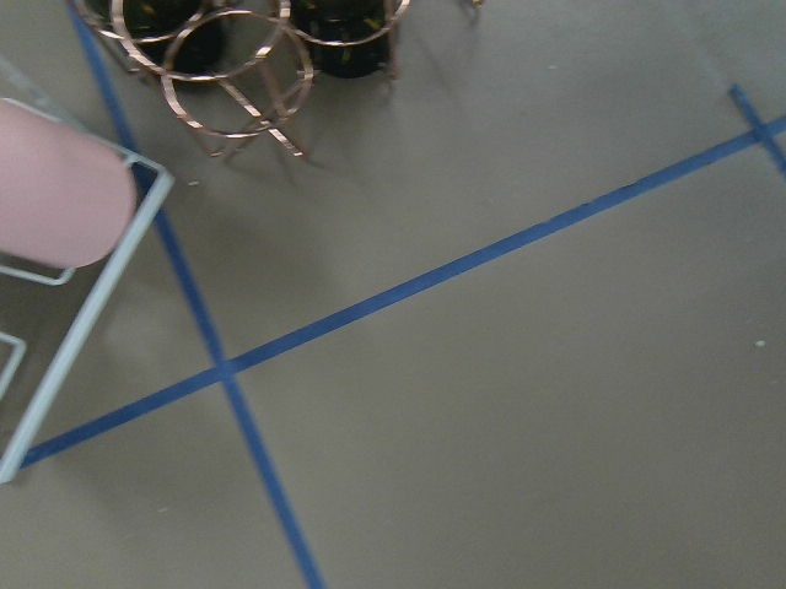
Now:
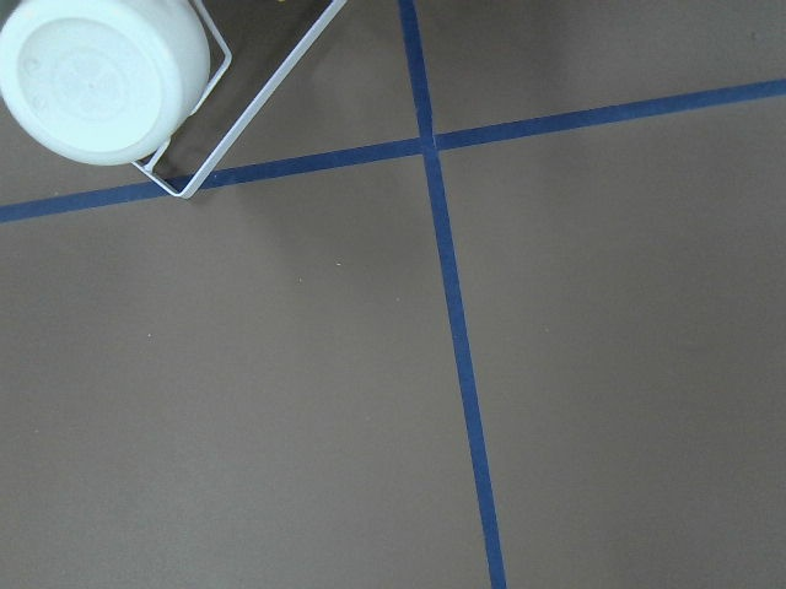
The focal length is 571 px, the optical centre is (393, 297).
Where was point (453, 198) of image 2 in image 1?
[258, 413]
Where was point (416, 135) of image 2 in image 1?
[211, 365]
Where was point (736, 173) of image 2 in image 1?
[513, 320]
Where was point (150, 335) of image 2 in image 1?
out of view
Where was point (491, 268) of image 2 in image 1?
[311, 471]
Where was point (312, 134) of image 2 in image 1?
[115, 390]
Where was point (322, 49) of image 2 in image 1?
[111, 314]
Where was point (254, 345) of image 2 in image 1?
out of view
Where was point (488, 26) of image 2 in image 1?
[254, 256]
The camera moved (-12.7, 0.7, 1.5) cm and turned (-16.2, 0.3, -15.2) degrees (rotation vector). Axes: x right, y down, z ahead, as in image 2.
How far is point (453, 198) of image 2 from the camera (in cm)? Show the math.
Match in image 1: (258, 413)
Lens distortion: small
Without the rotation = (258, 413) rotated by (16.2, -0.3, 15.2) degrees = (252, 212)
Parallax in x = 252 - 453 = -201 px
Pixels from centre = 252 - 393 = -141 px
Depth = (focal length * move right - pixels from centre * move ahead) / parallax = (571 * (-12.7) - (-141) * 1.5) / (-201) = (-7251.7 - (-211.5)) / (-201) = -7040.2 / (-201) = 35.0 cm
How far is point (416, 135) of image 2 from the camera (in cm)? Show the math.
Match in image 1: (211, 365)
Lens distortion: small
Without the rotation = (211, 365) rotated by (16.2, -0.3, 15.2) degrees = (214, 152)
Parallax in x = 214 - 416 = -202 px
Pixels from centre = 214 - 393 = -179 px
Depth = (focal length * move right - pixels from centre * move ahead) / parallax = (571 * (-12.7) - (-179) * 1.5) / (-202) = (-7251.7 - (-268.5)) / (-202) = -6983.2 / (-202) = 34.6 cm
